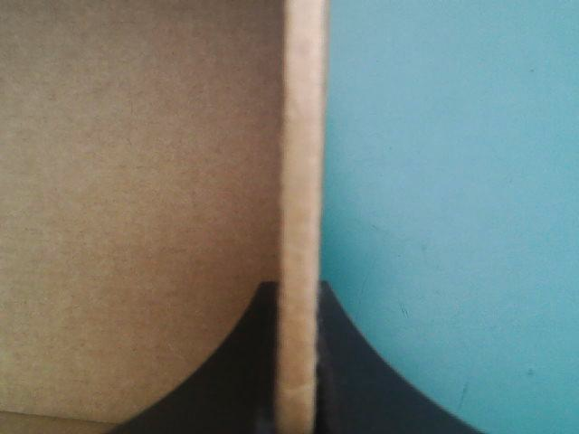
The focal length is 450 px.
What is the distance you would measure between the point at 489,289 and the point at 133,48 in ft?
0.71

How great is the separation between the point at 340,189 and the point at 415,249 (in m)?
0.05

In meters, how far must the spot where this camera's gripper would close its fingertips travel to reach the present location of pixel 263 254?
0.03

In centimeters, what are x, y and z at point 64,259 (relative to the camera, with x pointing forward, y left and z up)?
(14.9, 7.4, -2.1)

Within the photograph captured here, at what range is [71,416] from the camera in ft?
0.52

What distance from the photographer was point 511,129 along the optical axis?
9.92 inches

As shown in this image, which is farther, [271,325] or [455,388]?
[455,388]

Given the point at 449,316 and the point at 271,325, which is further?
the point at 449,316

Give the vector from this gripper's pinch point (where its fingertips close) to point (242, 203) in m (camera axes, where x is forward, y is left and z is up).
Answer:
(0.020, 0.016, 0.030)

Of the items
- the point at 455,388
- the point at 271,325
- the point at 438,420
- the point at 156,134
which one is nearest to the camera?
the point at 438,420

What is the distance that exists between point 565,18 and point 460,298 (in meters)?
0.17

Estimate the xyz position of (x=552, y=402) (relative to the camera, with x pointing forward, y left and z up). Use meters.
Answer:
(0.243, -0.143, -0.112)

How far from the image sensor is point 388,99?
259 millimetres

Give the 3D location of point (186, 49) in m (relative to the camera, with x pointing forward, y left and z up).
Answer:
(0.137, 0.031, 0.045)

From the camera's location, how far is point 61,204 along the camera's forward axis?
14.6 centimetres

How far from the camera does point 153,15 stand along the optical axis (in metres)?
0.14

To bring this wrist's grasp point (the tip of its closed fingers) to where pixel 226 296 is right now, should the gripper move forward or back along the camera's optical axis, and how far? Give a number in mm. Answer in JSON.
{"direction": "forward", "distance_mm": 25}

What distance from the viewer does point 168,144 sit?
0.14 m

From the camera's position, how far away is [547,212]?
0.814 feet

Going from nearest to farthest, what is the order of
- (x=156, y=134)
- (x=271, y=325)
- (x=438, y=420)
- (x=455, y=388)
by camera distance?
(x=438, y=420)
(x=271, y=325)
(x=156, y=134)
(x=455, y=388)

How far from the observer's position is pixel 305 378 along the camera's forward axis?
7.2 cm

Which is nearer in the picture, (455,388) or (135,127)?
(135,127)

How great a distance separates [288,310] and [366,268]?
0.636 ft

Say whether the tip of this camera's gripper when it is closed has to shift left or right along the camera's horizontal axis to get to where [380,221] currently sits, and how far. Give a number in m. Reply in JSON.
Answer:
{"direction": "right", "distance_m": 0.051}

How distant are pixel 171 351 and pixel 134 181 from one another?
59 millimetres

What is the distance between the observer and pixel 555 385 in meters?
0.24
